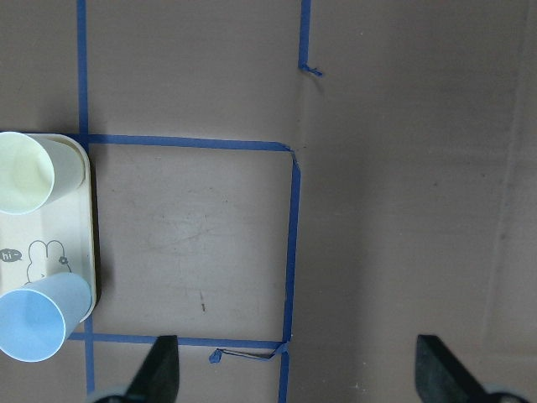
- What forward advance puts the fingertips level with the blue cup seen at (38,324)?
(a) 41.7 cm
(b) 25.9 cm
(c) 67.2 cm
- b
- How far up or down in the gripper frame must the TCP shift to be aligned with the pale green cup seen at (29,172)?
(a) up: 6.0 cm
(b) down: 6.0 cm
- a
- Is the pale green cup seen at (29,172) located at the right of the gripper, in this picture?
(a) No
(b) Yes
- a
